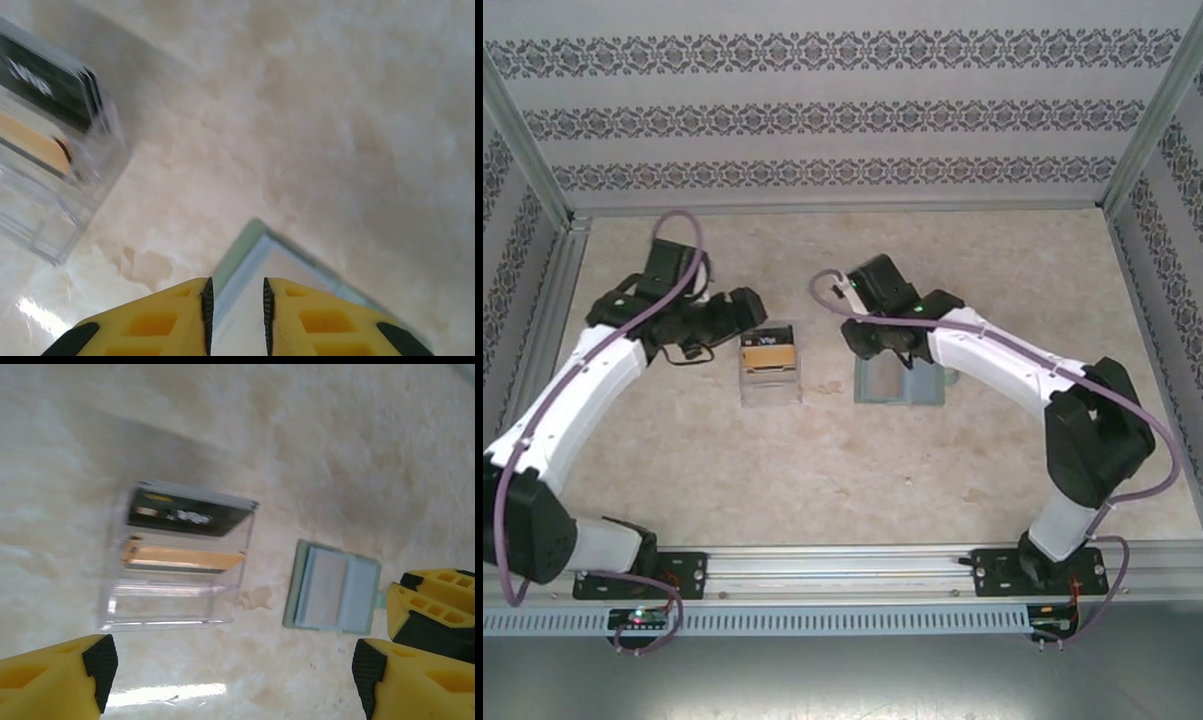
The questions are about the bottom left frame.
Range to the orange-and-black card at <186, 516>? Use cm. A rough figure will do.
About 22 cm.
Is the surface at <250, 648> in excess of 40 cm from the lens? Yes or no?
No.
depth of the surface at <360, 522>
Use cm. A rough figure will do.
About 40 cm.
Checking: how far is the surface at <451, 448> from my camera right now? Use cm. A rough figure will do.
About 51 cm.
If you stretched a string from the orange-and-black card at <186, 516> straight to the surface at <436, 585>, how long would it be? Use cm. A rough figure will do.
About 20 cm.
